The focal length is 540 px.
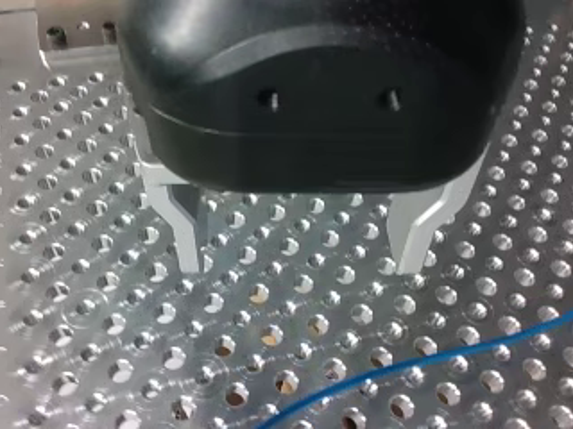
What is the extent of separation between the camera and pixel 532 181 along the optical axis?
0.951 ft

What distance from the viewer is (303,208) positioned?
0.261 meters

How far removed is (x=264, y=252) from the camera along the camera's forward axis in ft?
0.798

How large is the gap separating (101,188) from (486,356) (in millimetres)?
185

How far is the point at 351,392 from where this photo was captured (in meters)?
0.209

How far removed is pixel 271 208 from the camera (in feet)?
0.850

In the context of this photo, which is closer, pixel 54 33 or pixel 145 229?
pixel 145 229

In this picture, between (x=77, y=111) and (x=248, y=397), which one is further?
(x=77, y=111)

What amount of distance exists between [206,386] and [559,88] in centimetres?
27.6

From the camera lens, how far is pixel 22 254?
227 millimetres

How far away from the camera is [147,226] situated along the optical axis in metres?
0.243

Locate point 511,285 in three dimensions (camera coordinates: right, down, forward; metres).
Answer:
(0.101, 0.032, 0.249)

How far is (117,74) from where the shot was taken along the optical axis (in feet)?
0.992

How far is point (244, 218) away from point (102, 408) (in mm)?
102

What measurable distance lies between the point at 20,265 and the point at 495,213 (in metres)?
0.221

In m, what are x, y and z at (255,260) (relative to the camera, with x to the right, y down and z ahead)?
(-0.014, 0.020, 0.240)

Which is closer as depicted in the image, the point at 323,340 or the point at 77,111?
the point at 323,340
